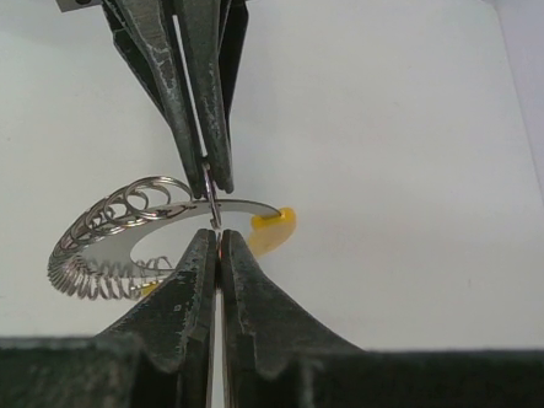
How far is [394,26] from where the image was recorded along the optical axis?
692mm

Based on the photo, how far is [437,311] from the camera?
1.874 ft

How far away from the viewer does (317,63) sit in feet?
1.940

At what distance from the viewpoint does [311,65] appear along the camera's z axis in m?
0.585

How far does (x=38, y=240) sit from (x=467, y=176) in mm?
509

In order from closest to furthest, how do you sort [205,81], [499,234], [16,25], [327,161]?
1. [205,81]
2. [16,25]
3. [327,161]
4. [499,234]

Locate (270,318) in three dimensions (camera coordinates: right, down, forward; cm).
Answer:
(0.0, 1.9, 8.8)

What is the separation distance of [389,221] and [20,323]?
1.237ft

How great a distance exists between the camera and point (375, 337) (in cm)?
51.5

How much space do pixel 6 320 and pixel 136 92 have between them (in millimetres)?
216

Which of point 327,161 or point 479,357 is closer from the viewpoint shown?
point 479,357

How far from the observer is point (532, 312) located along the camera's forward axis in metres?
0.654

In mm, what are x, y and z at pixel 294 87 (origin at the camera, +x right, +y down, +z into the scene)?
(22, -123, 561)

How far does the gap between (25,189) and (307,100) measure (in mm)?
306

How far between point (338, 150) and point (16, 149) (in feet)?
1.052

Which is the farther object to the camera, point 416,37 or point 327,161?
point 416,37

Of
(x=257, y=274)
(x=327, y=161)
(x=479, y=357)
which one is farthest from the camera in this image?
(x=327, y=161)

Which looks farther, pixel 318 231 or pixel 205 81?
pixel 318 231

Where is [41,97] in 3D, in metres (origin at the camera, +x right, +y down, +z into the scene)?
(-0.186, -0.085, 0.406)

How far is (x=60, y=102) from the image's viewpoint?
0.414 meters

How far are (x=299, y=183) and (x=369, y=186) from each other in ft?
0.302

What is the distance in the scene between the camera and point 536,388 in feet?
0.112

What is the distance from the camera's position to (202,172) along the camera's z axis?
0.157 metres
